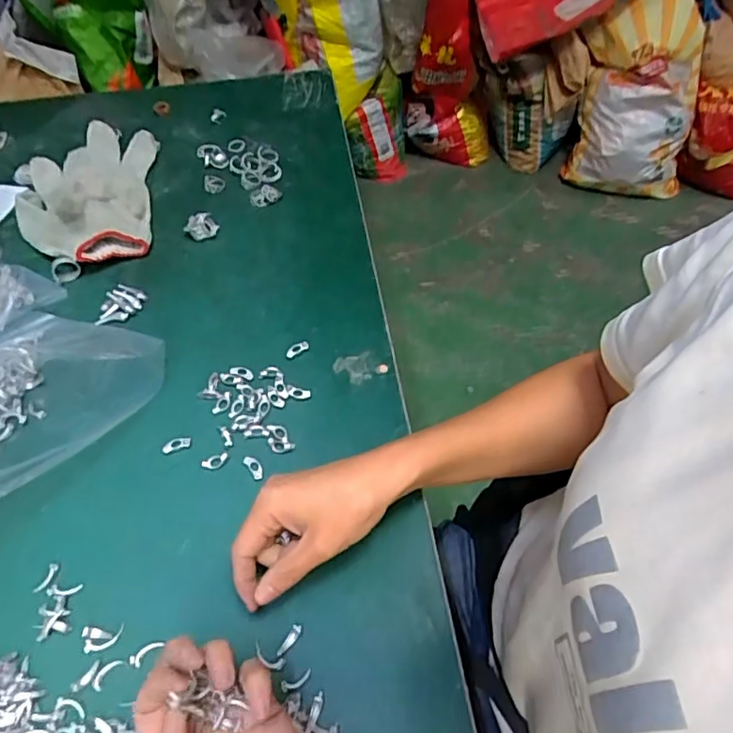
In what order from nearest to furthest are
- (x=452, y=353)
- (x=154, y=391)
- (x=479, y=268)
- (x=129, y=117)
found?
(x=154, y=391) → (x=129, y=117) → (x=452, y=353) → (x=479, y=268)

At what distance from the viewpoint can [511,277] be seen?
149.8 cm

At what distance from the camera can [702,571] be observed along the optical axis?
20.7 cm

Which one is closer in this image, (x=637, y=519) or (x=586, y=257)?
(x=637, y=519)

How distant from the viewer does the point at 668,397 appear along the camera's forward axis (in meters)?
0.23

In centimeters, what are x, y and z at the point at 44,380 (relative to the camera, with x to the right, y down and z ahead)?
(-27.2, 1.1, 48.4)

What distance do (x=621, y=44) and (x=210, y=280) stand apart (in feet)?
5.12

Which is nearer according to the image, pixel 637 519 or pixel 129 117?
pixel 637 519

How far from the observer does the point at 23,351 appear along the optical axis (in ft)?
1.63

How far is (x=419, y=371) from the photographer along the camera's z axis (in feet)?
4.19

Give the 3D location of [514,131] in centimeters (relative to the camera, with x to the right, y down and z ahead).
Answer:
(46.9, -74.6, 170.4)

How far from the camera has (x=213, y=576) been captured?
39.7 cm

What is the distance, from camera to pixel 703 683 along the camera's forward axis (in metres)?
0.20

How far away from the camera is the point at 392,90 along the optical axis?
1632 millimetres

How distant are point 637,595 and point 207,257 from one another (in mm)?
477

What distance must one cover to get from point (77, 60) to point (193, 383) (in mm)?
1428

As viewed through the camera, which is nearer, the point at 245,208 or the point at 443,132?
the point at 245,208

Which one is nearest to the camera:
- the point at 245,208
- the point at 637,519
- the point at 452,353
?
the point at 637,519

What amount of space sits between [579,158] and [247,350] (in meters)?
1.51

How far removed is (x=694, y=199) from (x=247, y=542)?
1.78m

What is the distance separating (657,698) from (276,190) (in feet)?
1.78

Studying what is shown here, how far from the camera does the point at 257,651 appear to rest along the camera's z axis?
1.211 feet

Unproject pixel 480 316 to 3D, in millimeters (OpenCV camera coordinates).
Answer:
(290, -128, 1384)
